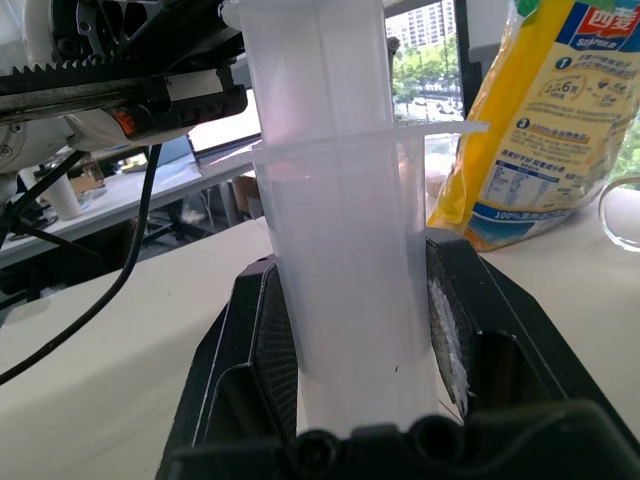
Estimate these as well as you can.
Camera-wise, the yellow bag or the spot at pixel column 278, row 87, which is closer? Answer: spot at pixel column 278, row 87
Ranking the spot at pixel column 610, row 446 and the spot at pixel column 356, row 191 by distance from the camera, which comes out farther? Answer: spot at pixel column 356, row 191
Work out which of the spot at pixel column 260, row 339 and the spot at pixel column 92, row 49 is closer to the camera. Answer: spot at pixel column 260, row 339
